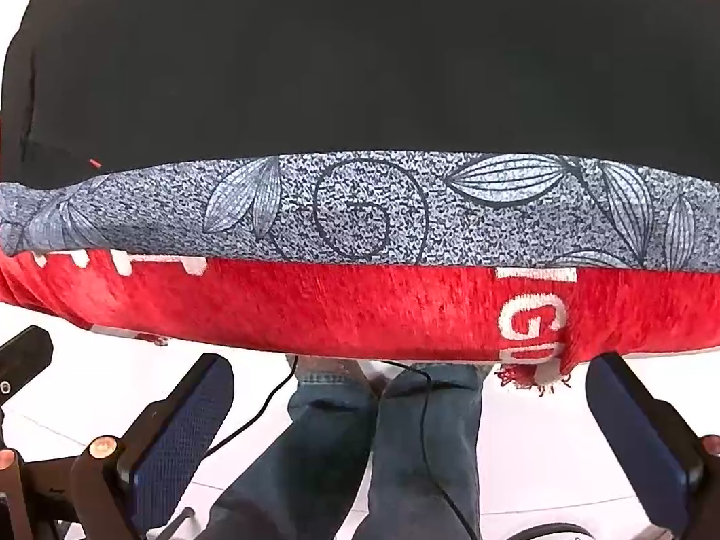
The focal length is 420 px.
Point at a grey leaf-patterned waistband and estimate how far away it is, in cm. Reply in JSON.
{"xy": [378, 208], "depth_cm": 17.1}
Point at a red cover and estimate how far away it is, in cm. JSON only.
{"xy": [563, 315], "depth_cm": 18.5}
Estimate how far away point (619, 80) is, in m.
0.159
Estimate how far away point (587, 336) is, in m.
0.188
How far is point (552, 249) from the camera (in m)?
0.169
